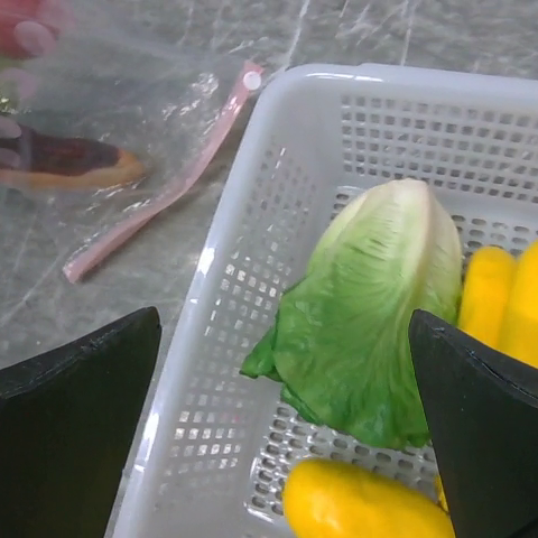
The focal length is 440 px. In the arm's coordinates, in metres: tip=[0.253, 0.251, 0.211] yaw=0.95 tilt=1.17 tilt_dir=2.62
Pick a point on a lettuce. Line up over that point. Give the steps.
Lettuce: pixel (367, 303)
Where the gripper would land: (320, 345)
Gap right in the picture: about 0.023 m
Gap up in the picture: about 0.021 m
Picture right, in the arm's axes = (cos(yaw), sin(yaw)) = (cos(0.95), sin(0.95)) = (0.582, 0.813)
Picture up, in the arm's axes = (-sin(yaw), cos(yaw)) = (-0.813, 0.582)
Move = gap right * picture right + gap up * picture up = 0.023 * (0.582, 0.813) + 0.021 * (-0.813, 0.582) = (-0.004, 0.031) m
Target = tip + move = (0.253, 0.251) + (-0.004, 0.031) = (0.249, 0.282) m
Length of the move = sqrt((-0.004)^2 + 0.031^2) = 0.031 m
Already lined up (within 0.02 m)? 0.031 >= 0.02, so no
